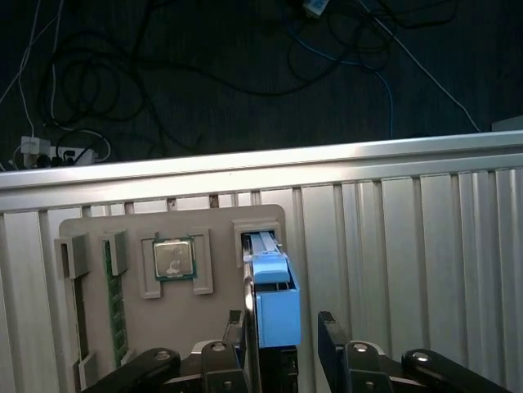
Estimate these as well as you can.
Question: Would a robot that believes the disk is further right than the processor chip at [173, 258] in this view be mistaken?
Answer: no

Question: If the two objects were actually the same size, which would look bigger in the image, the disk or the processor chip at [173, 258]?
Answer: the disk

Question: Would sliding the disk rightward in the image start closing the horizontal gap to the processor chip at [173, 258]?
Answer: no

